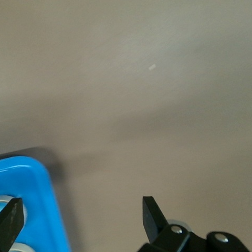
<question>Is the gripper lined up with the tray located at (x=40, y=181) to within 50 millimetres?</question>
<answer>nope</answer>
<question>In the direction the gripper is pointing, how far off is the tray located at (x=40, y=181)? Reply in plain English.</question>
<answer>The along-axis distance from the fingertips to the tray located at (x=40, y=181) works out to 10.9 centimetres.</answer>
